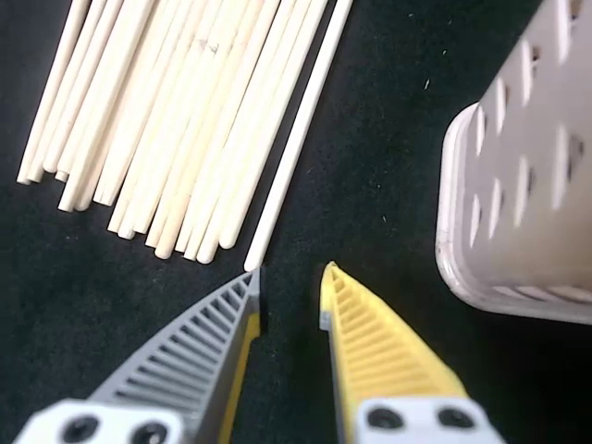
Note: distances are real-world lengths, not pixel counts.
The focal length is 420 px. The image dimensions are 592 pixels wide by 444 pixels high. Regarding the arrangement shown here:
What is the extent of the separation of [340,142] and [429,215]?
4.1cm

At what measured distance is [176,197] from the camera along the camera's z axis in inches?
6.17

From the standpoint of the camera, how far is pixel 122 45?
168 millimetres

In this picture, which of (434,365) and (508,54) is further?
(508,54)

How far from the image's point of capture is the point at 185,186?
0.156m

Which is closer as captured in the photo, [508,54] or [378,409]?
[378,409]

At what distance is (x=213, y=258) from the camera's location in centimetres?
15.2

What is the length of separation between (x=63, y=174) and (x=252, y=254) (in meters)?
0.081

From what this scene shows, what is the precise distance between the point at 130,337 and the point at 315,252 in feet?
0.237

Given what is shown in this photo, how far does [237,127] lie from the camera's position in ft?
0.517

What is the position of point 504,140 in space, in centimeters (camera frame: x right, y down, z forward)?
(5.1, -1.8, 9.8)

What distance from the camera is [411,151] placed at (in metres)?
0.151

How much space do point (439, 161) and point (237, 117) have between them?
0.248ft

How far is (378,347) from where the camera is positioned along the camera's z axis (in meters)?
0.098

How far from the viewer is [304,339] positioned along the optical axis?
0.471ft

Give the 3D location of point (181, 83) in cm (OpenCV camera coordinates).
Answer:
(-4.0, -5.2, 16.4)

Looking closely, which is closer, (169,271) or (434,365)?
(434,365)

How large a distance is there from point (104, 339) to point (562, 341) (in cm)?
15.4

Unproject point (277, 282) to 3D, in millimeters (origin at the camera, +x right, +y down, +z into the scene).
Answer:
(-3, 23, 148)

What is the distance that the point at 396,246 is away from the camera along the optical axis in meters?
0.146

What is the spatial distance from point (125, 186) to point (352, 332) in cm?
10.3
